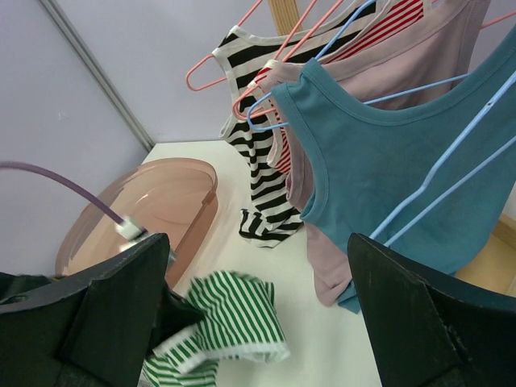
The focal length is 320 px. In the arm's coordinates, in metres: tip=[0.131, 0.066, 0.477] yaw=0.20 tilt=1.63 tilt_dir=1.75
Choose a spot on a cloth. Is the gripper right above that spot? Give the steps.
Cloth: pixel (240, 328)
Spot straight below the gripper: below the image
Gap right in the image ≈ -0.116 m
Gap up in the image ≈ 0.077 m
Image right, in the arm's axes = (cos(yaw), sin(yaw)) = (cos(0.20), sin(0.20)) = (0.980, 0.199)
Image up, in the arm's axes = (-sin(yaw), cos(yaw)) = (-0.199, 0.980)
Move = gap right · image right + gap up · image up = -0.116 · (0.980, 0.199) + 0.077 · (-0.199, 0.980) = (-0.129, 0.052) m
Target = tip + move = (0.131, 0.066) + (-0.129, 0.052) = (0.002, 0.118) m
Distance to move = √((-0.129)² + 0.052²) = 0.139 m
Lined up (within 0.02 m)? 0.139 ≥ 0.02, so no
